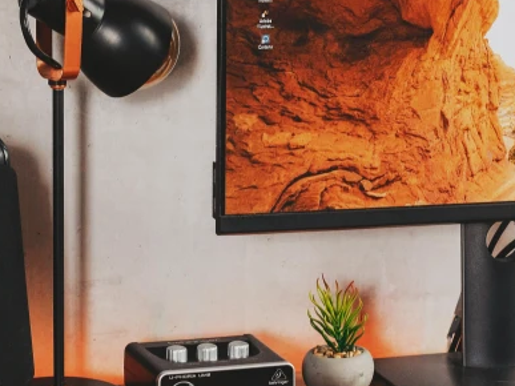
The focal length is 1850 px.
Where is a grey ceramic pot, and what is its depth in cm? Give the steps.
Position in the image: (337, 373)
Edges: (302, 374), (371, 373)
Apparent size = sqrt((371 - 302)**2 + (374 - 373)**2) = 69 px
True size ~ 6.6 cm
Depth = focal length * true size / apparent size = 1850 * 6.6 / 69 = 177.0 cm
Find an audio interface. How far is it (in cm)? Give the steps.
Position in the image: (202, 374)
Edges: (125, 380), (293, 368)
Apparent size = sqrt((293 - 125)**2 + (380 - 368)**2) = 168 px
True size ~ 15.6 cm
Depth = focal length * true size / apparent size = 1850 * 15.6 / 168 = 171.8 cm
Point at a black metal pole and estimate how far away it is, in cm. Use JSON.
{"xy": [59, 237], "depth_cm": 176.2}
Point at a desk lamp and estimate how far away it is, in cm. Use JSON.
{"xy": [115, 67], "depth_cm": 176.0}
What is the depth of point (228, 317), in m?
1.907
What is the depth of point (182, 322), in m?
1.895
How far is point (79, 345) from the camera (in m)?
1.869
